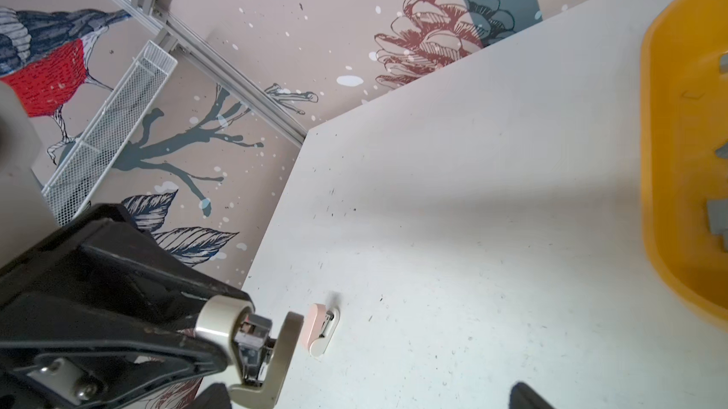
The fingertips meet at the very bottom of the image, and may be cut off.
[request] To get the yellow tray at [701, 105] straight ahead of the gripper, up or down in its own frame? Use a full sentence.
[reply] In the tool frame, pointing straight at the yellow tray at [701, 105] requires the gripper to move up.
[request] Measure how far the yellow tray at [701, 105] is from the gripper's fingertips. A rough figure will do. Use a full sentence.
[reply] From the fingertips, the distance to the yellow tray at [701, 105] comes to 34 cm.
